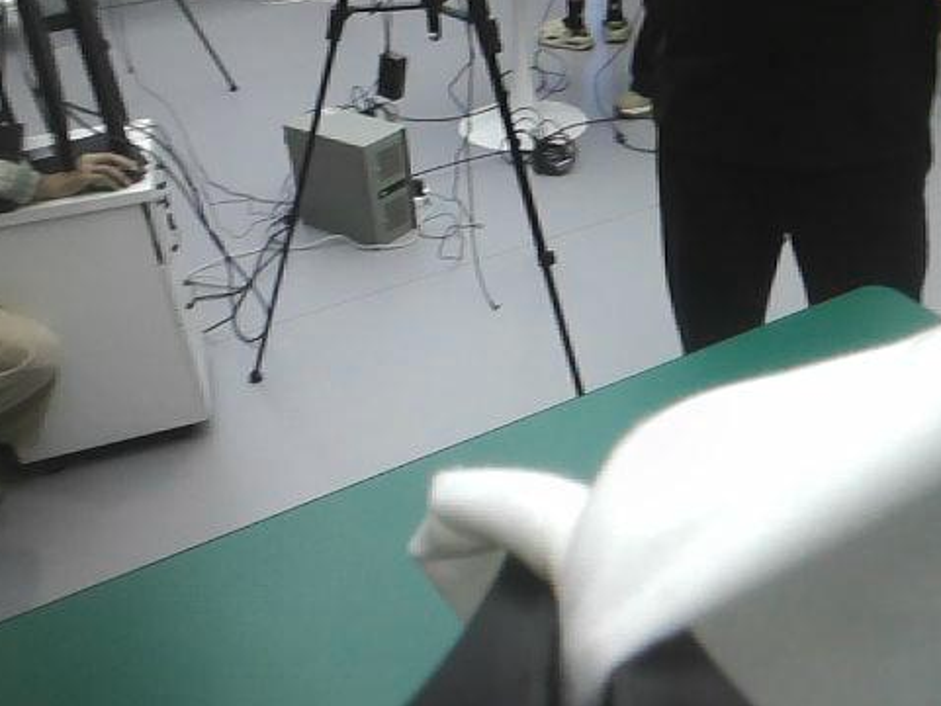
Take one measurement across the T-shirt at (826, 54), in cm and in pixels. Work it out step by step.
True size ~ 34.7 cm
Edges: (662, 54), (936, 54)
Size in pixels = 936 - 662 = 274 px
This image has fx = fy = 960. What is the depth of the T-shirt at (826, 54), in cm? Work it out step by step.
Depth = focal length * true size / size in pixels = 960 * 34.7 / 274 = 121.6 cm
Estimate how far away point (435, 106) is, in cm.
365.5
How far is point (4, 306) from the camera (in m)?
1.911
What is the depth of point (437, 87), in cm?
381.0
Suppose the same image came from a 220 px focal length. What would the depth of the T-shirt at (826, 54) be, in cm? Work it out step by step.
Depth = focal length * true size / size in pixels = 220 * 34.7 / 274 = 27.9 cm
